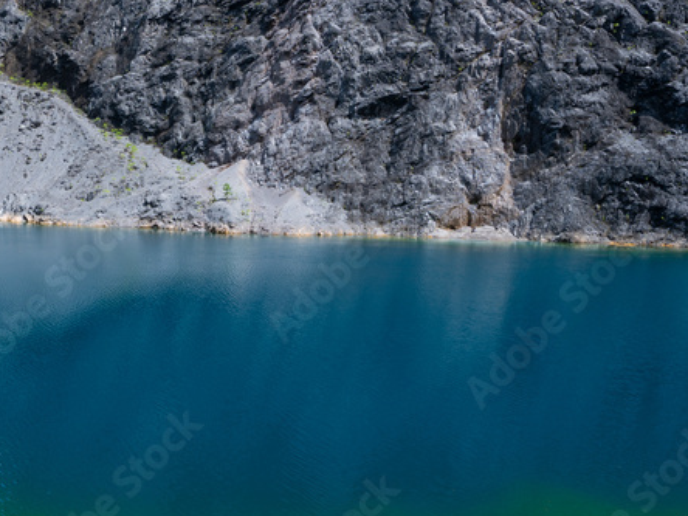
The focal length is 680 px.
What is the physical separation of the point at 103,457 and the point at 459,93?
139 feet

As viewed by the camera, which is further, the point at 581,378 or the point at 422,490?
the point at 581,378

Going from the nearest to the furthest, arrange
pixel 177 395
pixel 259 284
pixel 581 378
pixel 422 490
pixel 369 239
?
pixel 422 490 < pixel 177 395 < pixel 581 378 < pixel 259 284 < pixel 369 239

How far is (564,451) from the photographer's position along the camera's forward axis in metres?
15.5

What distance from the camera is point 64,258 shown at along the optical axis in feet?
113

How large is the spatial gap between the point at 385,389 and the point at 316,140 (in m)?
35.1

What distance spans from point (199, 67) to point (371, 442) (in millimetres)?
45641

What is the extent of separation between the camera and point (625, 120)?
50.4 meters

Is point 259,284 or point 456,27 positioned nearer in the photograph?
point 259,284

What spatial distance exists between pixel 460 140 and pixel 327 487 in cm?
3986

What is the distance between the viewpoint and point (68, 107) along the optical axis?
5491 cm

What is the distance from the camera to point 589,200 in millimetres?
49286

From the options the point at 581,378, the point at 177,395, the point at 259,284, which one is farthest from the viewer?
the point at 259,284

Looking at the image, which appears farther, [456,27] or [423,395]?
[456,27]

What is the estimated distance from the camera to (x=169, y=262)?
3475 cm

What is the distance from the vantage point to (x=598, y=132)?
5017 cm

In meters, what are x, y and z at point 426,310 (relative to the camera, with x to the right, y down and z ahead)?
(2.83, 1.93, 26.99)

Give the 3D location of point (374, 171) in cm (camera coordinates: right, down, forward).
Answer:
(179, -631, 5013)

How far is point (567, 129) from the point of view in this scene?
50.0m

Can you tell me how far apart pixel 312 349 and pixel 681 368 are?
33.5 ft

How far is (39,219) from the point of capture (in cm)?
4911

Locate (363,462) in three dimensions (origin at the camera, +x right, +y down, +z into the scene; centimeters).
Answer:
(24, 400, 1399)

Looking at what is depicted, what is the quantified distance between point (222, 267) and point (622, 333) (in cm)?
1767
